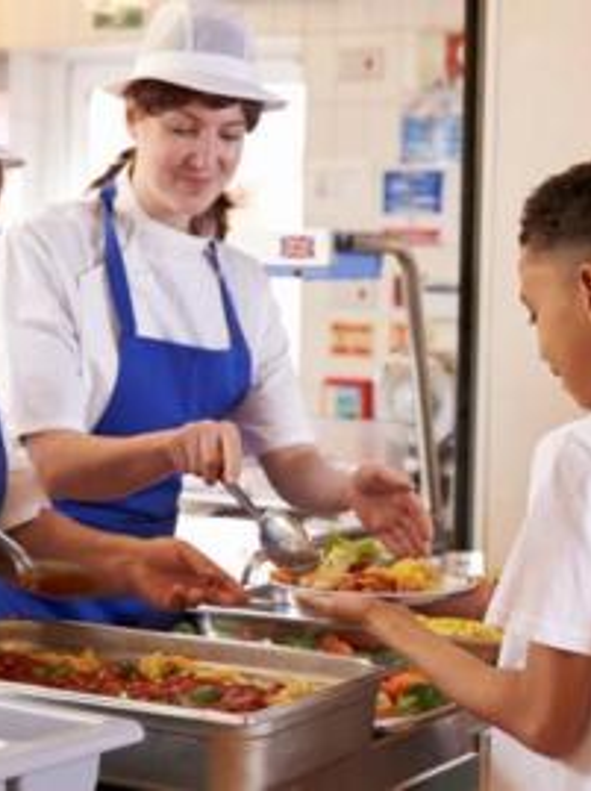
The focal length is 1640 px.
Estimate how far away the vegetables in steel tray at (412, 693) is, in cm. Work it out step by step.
Opposite edges: (376, 699), (448, 699)
Physical size ≈ 7.3 cm
Size in the image = 448 - 376 = 72 px
Depth = focal length · physical size / size in the image = 1640 · 7.3 / 72 = 166.3 cm
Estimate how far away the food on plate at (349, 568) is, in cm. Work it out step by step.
Opposite edges: (277, 569), (441, 580)
Physical size ≈ 20.6 cm
Size in the image = √((441 - 277)² + (580 - 569)²) = 164 px
Depth = focal length · physical size / size in the image = 1640 · 20.6 / 164 = 206.0 cm
